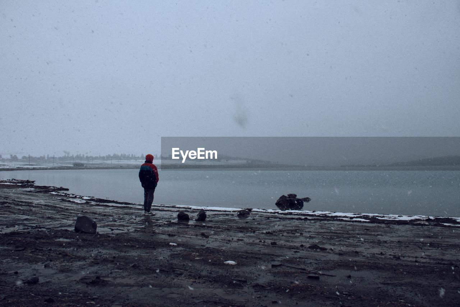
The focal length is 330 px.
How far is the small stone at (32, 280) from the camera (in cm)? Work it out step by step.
Endpoints: (23, 283), (39, 278)
Physical size ≈ 25.5 cm
Size in the image = √((39 - 23)² + (283 - 278)²) = 17 px
Depth = focal length × physical size / size in the image = 330 × 25.5 / 17 = 495.0 cm
